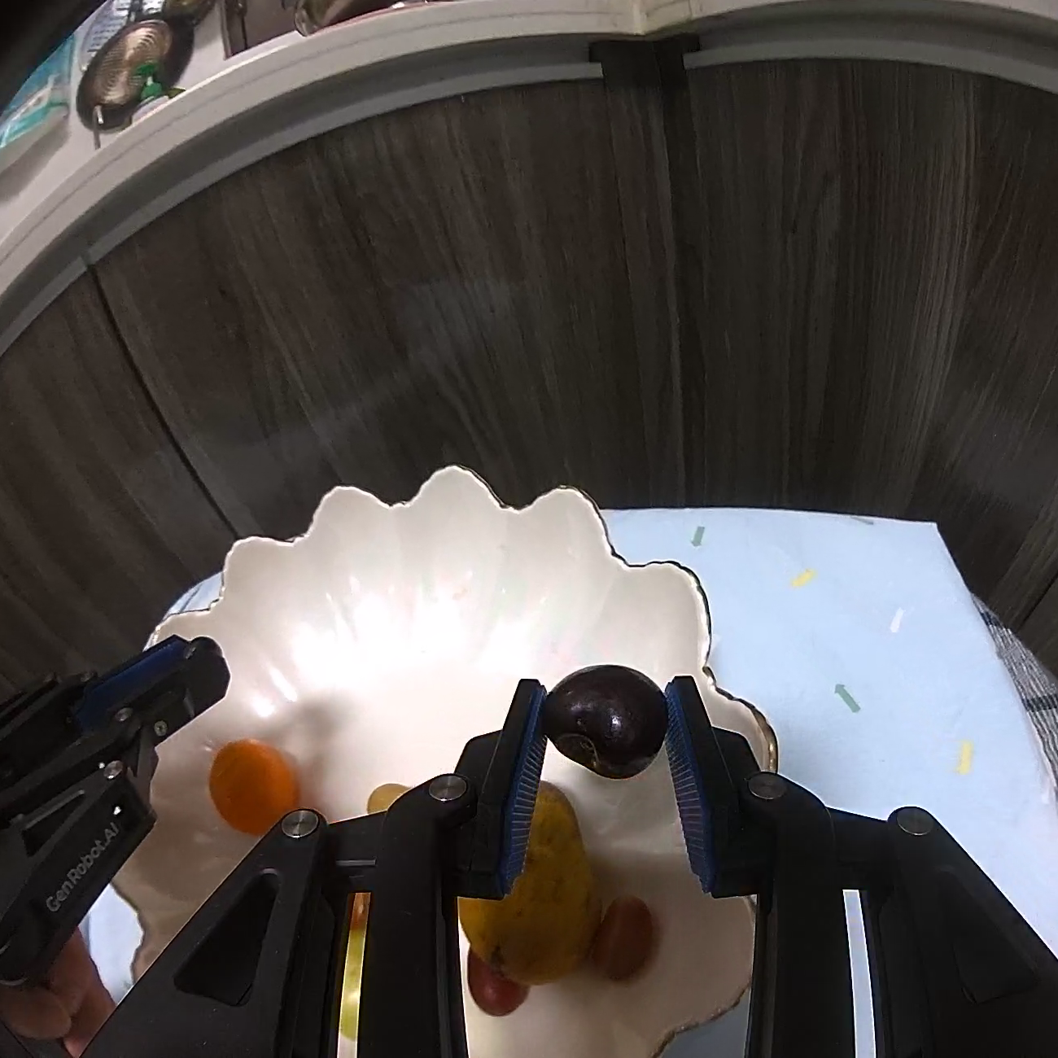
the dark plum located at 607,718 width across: 2.8 cm
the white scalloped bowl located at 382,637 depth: 23.2 cm
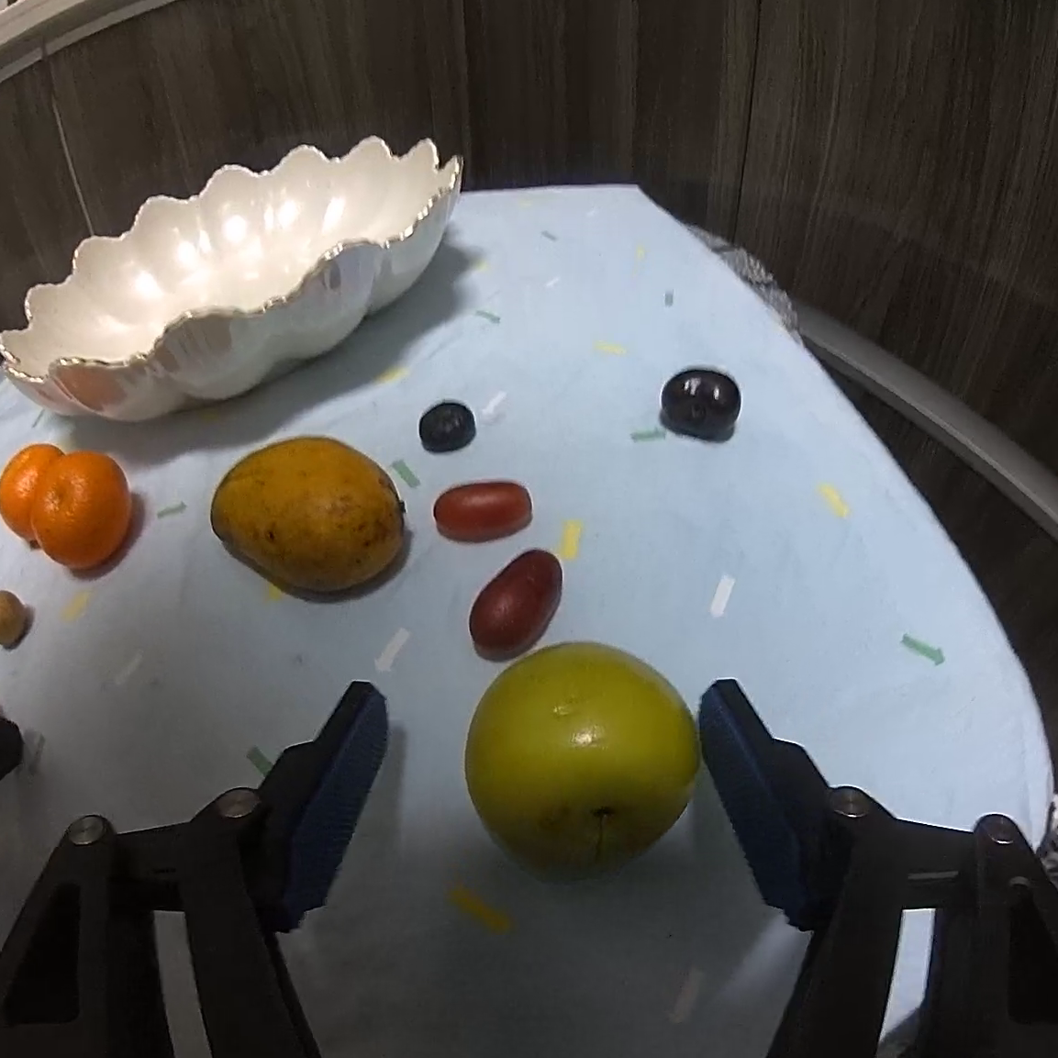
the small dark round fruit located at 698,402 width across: 2.9 cm
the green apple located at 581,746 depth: 9.4 cm
